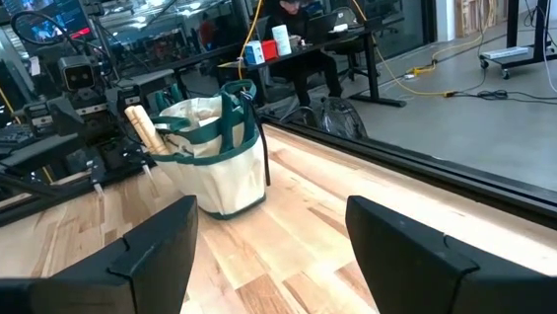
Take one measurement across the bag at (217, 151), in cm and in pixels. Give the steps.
True size ≈ 16.9 cm
Endpoints: (154, 161), (265, 145)
Size in the image = √((265 − 154)² + (161 − 145)²) = 112 px
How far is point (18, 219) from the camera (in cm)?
64.9
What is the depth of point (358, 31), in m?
2.75
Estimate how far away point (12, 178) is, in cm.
63.8
